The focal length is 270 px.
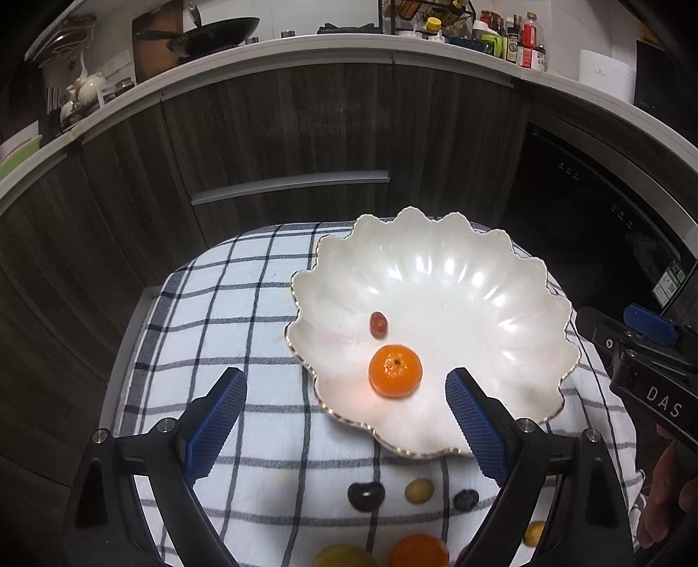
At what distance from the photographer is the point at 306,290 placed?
253mm

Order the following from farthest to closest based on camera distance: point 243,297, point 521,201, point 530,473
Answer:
1. point 521,201
2. point 243,297
3. point 530,473

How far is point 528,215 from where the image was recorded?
2.075 feet

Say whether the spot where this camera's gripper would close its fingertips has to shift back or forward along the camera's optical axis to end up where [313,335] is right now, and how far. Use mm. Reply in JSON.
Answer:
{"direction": "forward", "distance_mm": 106}

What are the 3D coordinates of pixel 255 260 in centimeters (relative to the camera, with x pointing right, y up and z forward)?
(-12.7, 5.1, 36.2)

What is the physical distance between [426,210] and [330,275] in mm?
630

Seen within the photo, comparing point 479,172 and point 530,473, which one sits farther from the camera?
point 479,172

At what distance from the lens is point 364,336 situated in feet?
0.90

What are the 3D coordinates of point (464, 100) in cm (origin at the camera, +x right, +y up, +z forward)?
(31.6, 52.1, 51.7)

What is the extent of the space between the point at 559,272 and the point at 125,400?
90.1cm

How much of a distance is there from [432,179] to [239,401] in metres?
0.78

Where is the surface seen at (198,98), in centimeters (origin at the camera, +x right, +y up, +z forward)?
(-36.2, 49.2, 45.2)

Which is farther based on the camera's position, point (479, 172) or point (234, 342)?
point (479, 172)

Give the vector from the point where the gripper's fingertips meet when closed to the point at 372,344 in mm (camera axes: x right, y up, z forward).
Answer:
(28, -13, 136)

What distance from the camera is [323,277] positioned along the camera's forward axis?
277 mm

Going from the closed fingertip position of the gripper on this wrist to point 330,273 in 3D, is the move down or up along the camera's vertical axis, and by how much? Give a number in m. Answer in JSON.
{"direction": "up", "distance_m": 0.060}

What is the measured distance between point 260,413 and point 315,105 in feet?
2.12

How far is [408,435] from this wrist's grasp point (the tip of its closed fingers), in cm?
9.9

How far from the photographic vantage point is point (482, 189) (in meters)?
0.74

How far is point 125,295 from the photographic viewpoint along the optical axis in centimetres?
76.6

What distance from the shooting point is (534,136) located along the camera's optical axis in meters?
0.50

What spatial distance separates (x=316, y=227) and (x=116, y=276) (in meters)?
0.85

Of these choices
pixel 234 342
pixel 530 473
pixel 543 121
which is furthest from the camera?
pixel 543 121

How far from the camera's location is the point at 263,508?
16.4 centimetres

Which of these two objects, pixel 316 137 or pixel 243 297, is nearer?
pixel 243 297

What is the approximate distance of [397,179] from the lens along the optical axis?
2.320 feet

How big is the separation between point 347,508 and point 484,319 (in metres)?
0.24
